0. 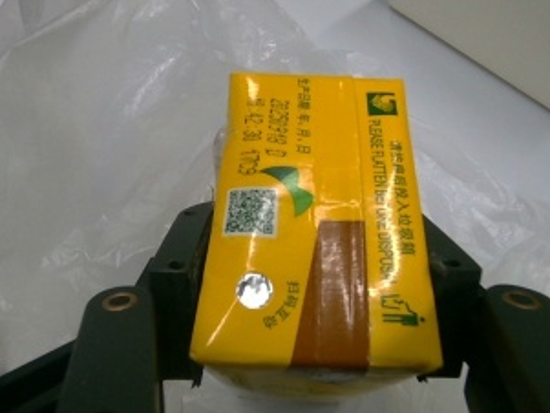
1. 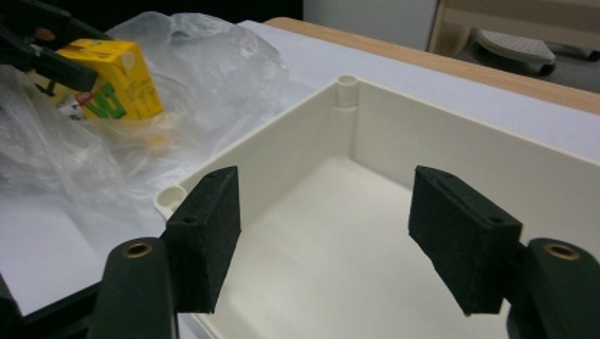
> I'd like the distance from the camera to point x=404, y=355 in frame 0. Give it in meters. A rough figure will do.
0.07 metres from the camera.
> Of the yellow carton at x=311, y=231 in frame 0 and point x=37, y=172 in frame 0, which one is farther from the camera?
It's point x=37, y=172 in frame 0.
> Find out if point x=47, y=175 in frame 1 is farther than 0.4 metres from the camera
nope
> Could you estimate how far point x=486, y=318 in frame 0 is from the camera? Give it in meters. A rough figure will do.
Its depth is about 0.07 metres.
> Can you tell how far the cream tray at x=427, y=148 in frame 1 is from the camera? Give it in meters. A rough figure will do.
About 0.25 metres.
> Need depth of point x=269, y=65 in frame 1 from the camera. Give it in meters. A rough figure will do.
I'd say 0.37 metres.
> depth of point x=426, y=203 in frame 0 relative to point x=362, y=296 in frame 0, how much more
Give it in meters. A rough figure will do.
About 0.12 metres further away.
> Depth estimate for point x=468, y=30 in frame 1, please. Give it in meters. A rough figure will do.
It's 1.75 metres away.
